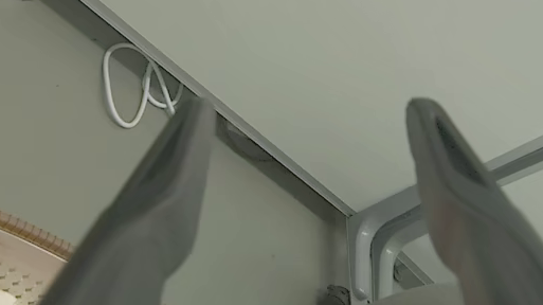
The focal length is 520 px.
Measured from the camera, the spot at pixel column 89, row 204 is 67.7 cm away.
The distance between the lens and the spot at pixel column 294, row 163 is 90.7 cm.
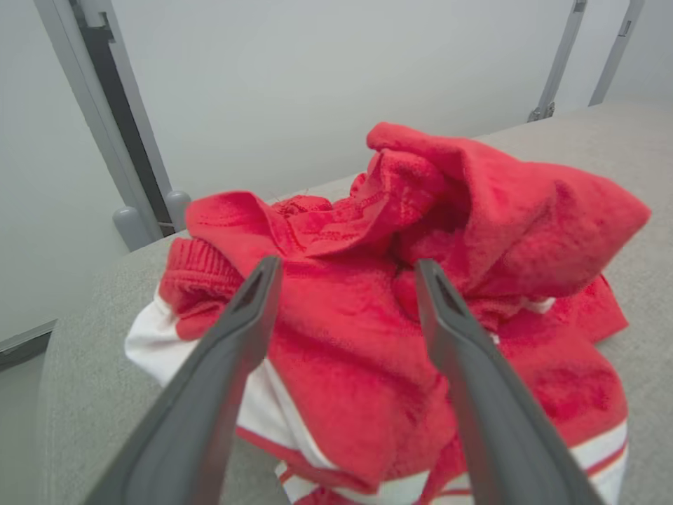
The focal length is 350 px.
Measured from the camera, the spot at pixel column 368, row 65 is 62.3 cm away.
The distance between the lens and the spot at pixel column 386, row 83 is 66.7 cm.
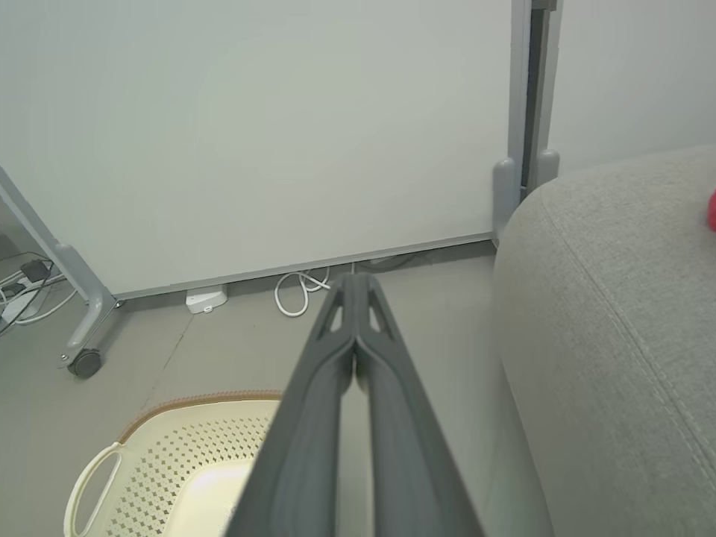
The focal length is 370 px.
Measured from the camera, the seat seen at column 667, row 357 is 21.4 cm away.
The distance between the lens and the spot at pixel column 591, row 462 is 24.6 cm.
